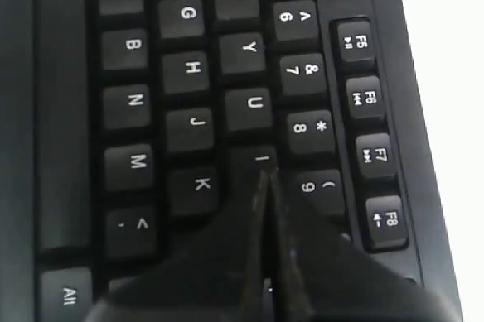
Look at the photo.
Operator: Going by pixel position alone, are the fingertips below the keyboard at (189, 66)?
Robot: Yep.
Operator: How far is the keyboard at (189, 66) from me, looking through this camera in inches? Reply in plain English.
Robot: Relative to the camera, the keyboard at (189, 66) sits at a depth of 5.3 inches.
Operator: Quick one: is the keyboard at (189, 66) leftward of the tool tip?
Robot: Yep
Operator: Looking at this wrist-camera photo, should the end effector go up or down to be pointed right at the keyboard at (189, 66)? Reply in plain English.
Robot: To be aimed dead at the keyboard at (189, 66), I should move in my camera view up.
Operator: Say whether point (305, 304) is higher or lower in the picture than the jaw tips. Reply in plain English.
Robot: Point (305, 304) is lower in the picture.
